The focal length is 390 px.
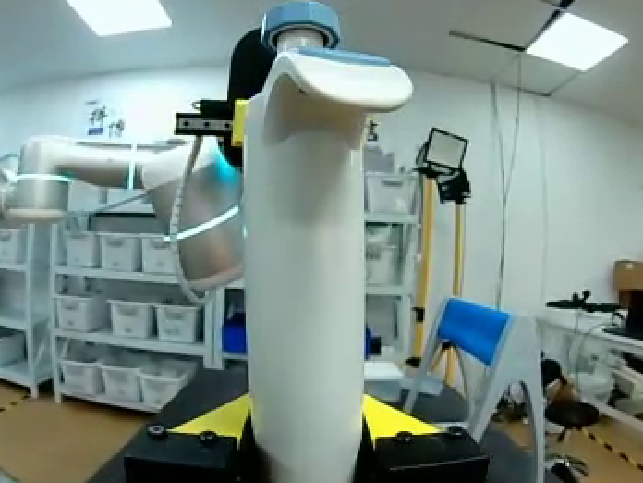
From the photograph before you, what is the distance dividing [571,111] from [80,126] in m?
4.36

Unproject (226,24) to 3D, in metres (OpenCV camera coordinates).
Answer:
(-0.634, -1.480, 2.312)

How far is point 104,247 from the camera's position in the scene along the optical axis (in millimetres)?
2201

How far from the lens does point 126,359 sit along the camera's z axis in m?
2.33

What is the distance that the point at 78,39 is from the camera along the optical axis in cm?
223.7

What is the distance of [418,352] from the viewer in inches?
82.93

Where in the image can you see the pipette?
(305, 289)

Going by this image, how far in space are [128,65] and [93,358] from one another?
235.6 cm

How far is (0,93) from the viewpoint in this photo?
2.74 m

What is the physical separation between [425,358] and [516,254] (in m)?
2.52

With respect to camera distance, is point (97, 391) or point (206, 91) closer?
point (97, 391)

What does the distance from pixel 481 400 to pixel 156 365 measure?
7.747ft

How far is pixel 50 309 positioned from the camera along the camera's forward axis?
2.14m

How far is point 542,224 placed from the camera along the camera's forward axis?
2.83 meters

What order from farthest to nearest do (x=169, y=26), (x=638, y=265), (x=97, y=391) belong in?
1. (x=638, y=265)
2. (x=169, y=26)
3. (x=97, y=391)

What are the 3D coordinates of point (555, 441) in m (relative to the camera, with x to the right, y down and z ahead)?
(1.522, 1.261, 1.938)

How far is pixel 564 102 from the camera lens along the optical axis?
9.597 feet
